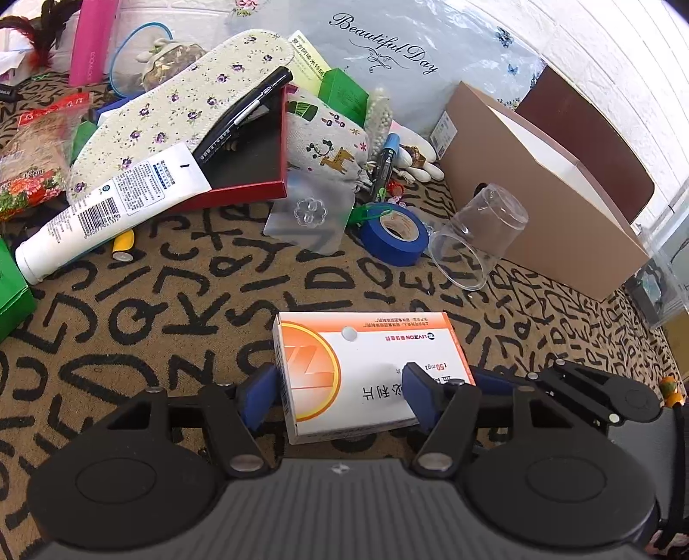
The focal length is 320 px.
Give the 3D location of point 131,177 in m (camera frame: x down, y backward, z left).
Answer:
(-0.071, -0.158, 0.129)

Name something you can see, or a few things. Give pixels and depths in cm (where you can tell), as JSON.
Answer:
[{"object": "tipped clear plastic cup", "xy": [477, 234]}, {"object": "brown cardboard box", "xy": [529, 185], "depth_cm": 24.5}, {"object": "blue tape roll", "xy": [394, 232], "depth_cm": 25.1}, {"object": "floral insole", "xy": [172, 112], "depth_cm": 18.0}]

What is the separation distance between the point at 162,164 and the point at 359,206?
15.5cm

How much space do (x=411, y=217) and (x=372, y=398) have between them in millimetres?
176

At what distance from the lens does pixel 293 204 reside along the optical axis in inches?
8.80

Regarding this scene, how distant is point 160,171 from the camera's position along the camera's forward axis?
169 mm

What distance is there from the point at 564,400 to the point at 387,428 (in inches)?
4.23

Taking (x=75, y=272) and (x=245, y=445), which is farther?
(x=75, y=272)

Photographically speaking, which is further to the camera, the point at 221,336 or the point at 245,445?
the point at 221,336

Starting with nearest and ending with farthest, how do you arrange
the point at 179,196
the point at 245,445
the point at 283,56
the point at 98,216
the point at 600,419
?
the point at 245,445 → the point at 600,419 → the point at 98,216 → the point at 179,196 → the point at 283,56

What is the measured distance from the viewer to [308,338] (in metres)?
0.15

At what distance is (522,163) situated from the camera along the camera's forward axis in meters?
0.24

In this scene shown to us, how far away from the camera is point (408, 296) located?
23.2 centimetres

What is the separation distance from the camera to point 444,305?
239mm

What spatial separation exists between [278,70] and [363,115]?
13.1cm

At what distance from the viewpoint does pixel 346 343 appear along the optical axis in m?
0.15

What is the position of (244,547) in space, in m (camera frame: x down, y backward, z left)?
(0.040, -0.037, 0.015)

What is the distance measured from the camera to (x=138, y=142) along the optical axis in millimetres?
171
